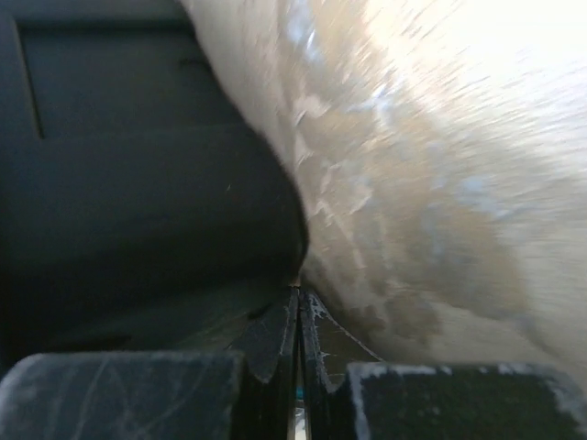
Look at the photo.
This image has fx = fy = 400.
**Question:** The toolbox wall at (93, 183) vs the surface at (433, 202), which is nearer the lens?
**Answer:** Should be the surface at (433, 202).

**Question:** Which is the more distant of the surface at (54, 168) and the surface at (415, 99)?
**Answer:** That's the surface at (54, 168).

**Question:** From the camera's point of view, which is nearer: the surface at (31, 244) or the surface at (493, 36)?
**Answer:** I'd say the surface at (493, 36).

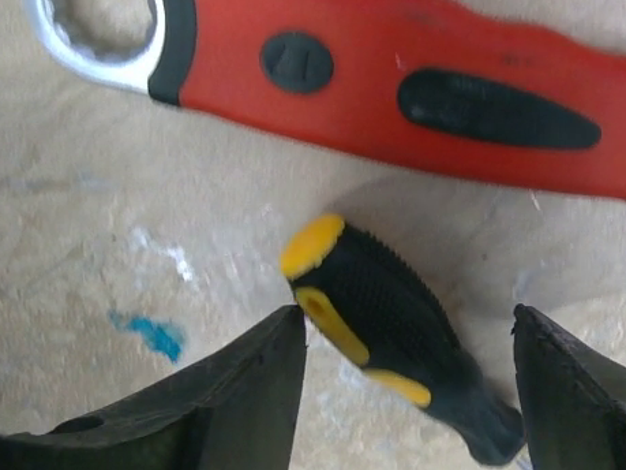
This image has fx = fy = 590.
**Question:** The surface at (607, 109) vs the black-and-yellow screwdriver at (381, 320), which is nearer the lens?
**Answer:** Should be the surface at (607, 109).

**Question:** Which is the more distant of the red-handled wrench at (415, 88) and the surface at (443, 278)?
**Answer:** That's the surface at (443, 278).

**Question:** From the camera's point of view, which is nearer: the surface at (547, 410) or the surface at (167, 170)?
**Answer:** I'd say the surface at (547, 410).

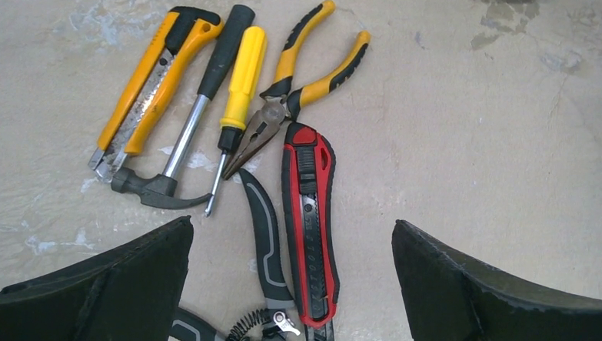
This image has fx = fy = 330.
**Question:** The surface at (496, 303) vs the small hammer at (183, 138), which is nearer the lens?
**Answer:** Should be the surface at (496, 303).

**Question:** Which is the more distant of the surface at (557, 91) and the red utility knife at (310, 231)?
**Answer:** That's the surface at (557, 91).

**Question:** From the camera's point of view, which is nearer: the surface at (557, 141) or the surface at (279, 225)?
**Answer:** I'd say the surface at (279, 225).

